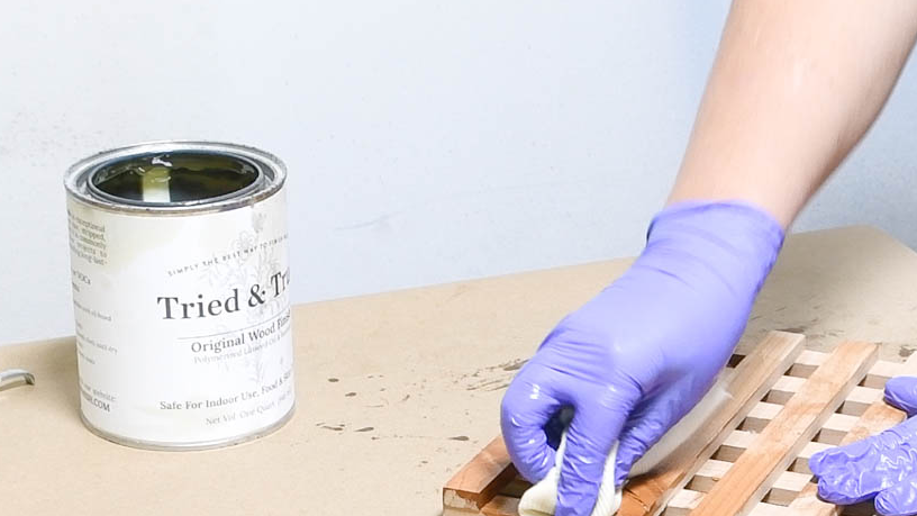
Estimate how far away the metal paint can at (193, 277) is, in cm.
182.3
